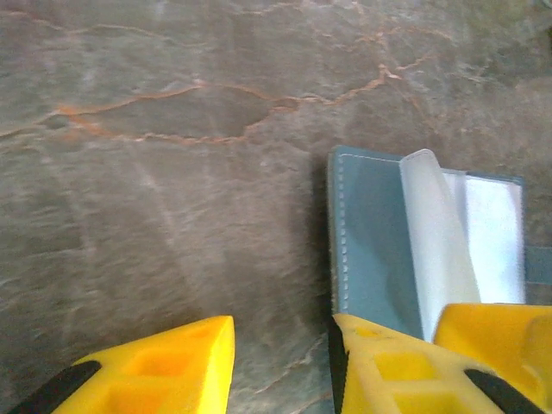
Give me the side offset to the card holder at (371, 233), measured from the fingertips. 3 cm right
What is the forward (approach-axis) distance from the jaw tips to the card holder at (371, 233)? 3 cm
